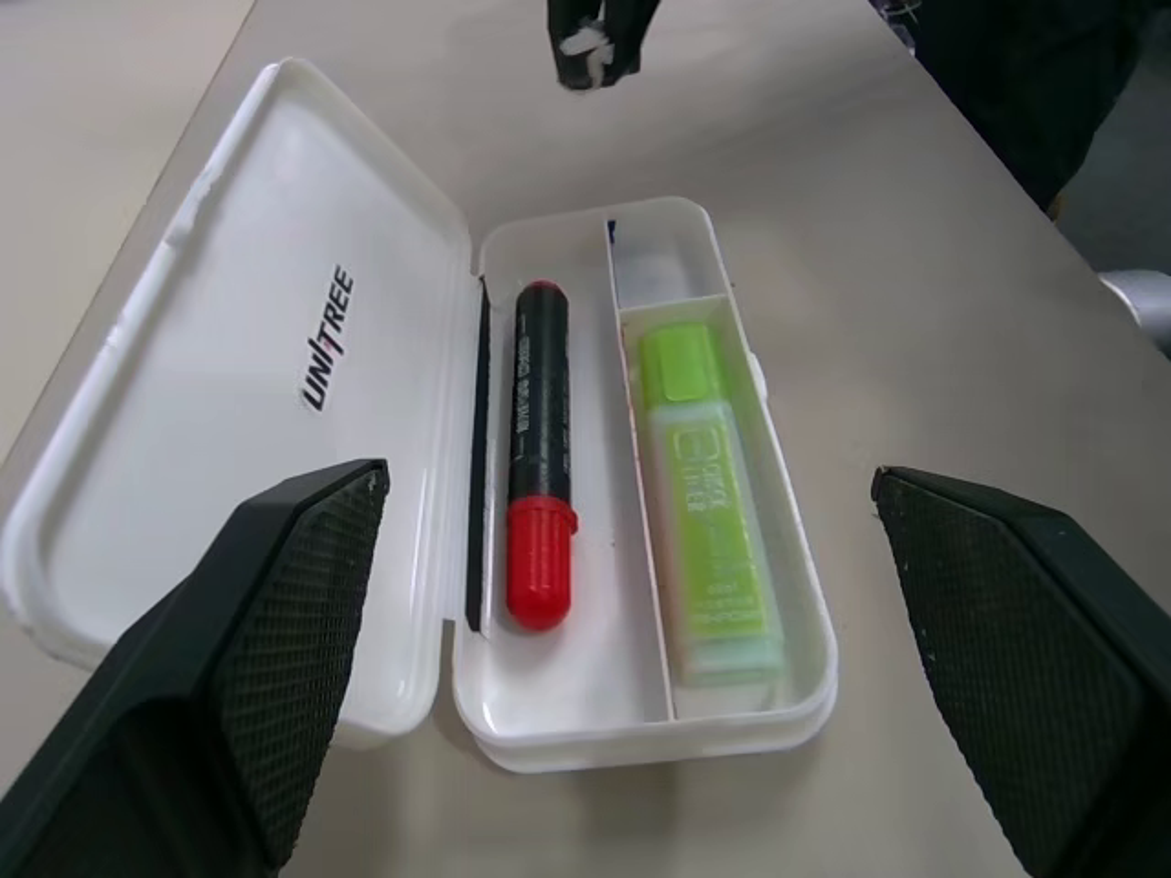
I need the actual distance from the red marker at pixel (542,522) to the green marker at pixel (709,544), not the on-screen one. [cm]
They're about 4.4 centimeters apart.
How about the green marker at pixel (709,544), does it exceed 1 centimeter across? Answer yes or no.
yes
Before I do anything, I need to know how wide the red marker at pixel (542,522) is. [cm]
My estimate is 1.6 centimeters.
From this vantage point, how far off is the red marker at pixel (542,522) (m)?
0.192 meters.
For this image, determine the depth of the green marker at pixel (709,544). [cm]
I'd say 17.8 centimeters.
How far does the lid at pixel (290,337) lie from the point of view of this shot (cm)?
17.1 centimeters from the camera.
